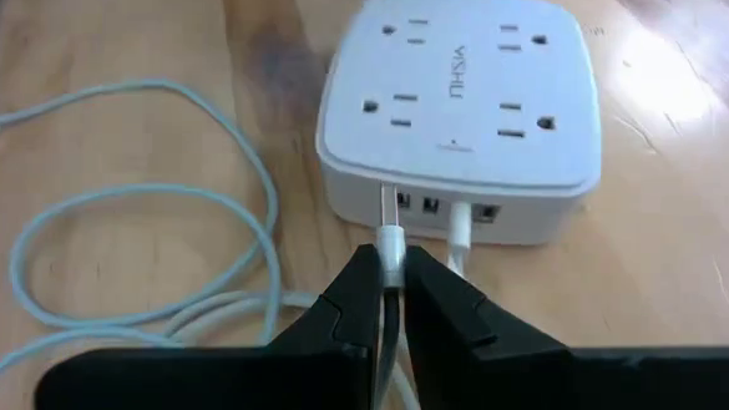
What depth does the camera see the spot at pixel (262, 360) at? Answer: 3.5 cm
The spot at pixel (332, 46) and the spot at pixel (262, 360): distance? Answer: 22.3 cm
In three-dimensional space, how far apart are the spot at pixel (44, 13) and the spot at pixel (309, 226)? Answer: 25.5 cm
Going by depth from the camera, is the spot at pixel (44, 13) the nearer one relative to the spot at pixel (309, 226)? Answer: no
